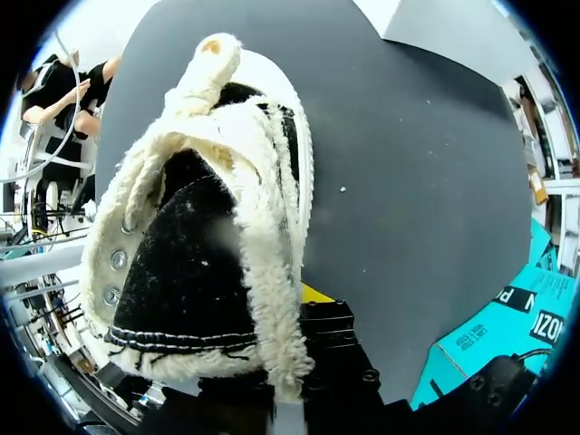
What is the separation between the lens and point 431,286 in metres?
0.136

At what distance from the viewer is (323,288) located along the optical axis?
14.0 cm

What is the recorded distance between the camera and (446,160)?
13.0cm

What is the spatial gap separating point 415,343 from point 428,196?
6.25 inches

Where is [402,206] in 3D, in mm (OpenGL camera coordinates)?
(90, 7, -134)

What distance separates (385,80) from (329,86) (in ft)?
0.193

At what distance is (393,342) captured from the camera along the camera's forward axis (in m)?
0.140

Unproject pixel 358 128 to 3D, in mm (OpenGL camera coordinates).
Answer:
(54, 68, -133)

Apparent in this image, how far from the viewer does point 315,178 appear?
0.136 metres

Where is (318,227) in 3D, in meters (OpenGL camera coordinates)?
(0.021, -0.009, -0.138)

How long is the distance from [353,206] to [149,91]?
0.806 feet

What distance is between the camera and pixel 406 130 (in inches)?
5.15

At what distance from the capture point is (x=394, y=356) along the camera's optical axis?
141mm

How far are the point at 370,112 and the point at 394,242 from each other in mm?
107

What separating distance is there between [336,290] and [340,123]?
0.130 m

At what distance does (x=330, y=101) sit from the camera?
0.435ft

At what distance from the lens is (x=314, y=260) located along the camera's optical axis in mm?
139

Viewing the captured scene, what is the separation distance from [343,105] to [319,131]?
3.3cm
